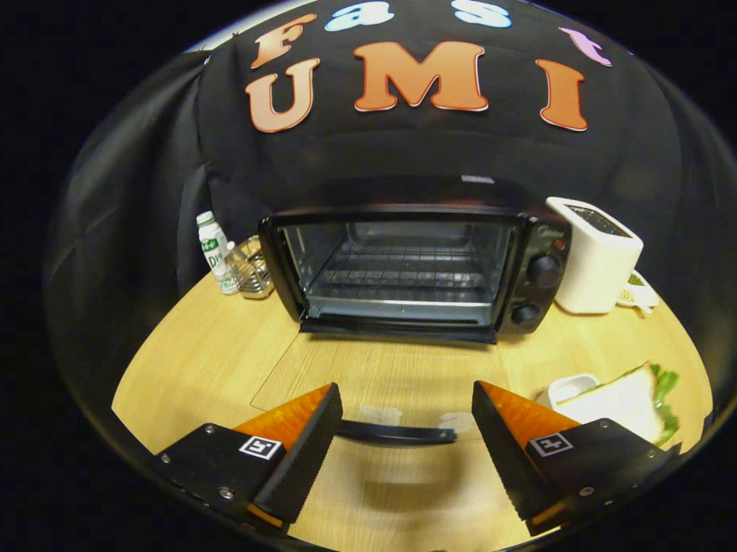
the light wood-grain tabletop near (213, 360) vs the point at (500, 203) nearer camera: the point at (500, 203)
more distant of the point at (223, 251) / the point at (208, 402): the point at (223, 251)
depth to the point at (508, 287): 23.3 centimetres
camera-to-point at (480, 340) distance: 26.4 centimetres
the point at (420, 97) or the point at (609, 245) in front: the point at (609, 245)
